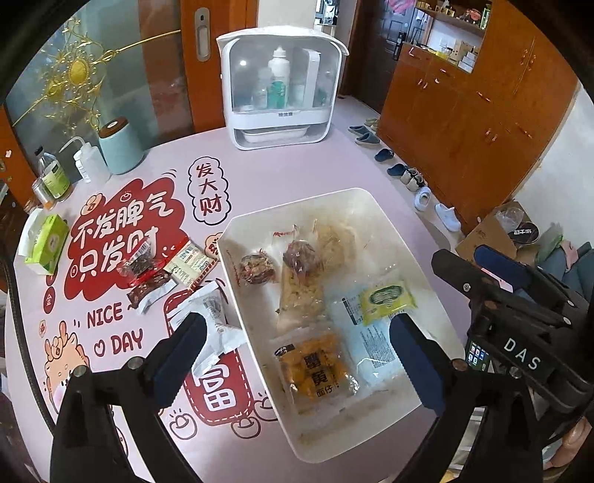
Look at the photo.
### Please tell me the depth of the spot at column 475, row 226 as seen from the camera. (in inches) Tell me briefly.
That's 51.1 inches.

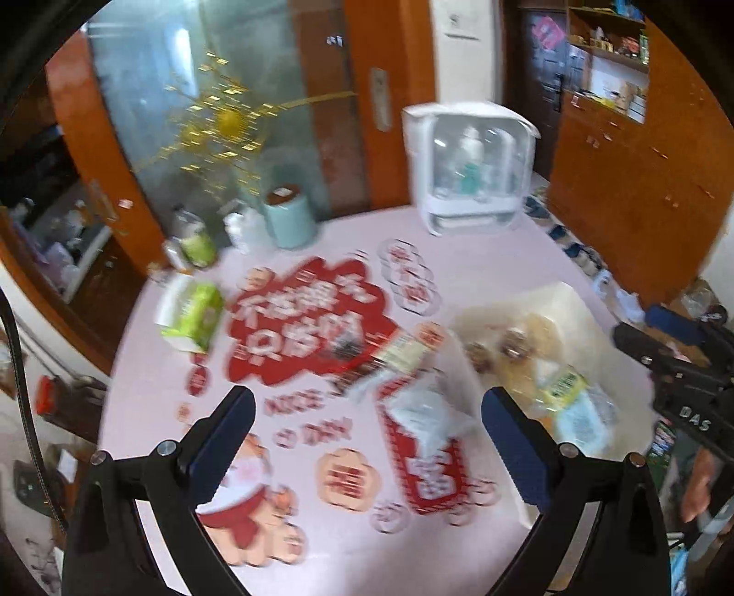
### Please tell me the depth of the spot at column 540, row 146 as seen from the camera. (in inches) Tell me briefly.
That's 82.9 inches.

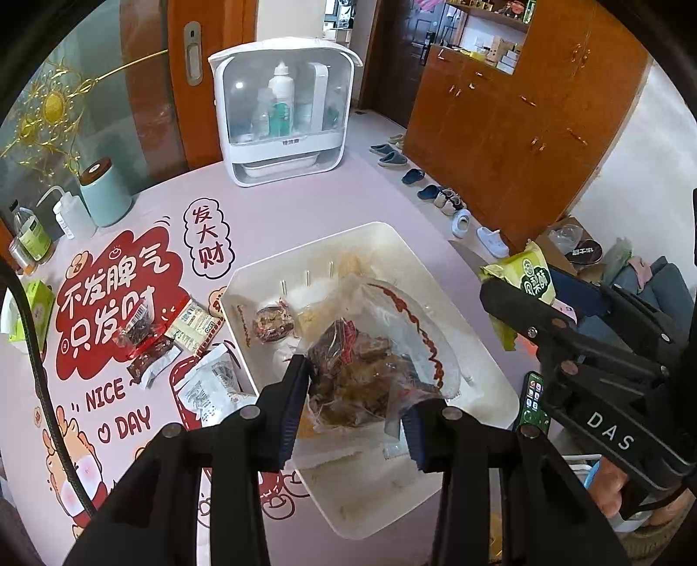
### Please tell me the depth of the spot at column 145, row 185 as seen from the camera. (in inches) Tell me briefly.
That's 20.2 inches.

